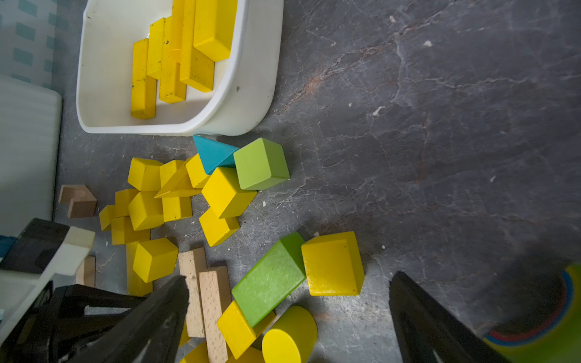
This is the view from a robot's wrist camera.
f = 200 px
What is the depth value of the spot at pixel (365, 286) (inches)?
5.5 in
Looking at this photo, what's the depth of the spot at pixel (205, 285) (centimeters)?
19.3 cm
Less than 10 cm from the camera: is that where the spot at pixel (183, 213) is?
no
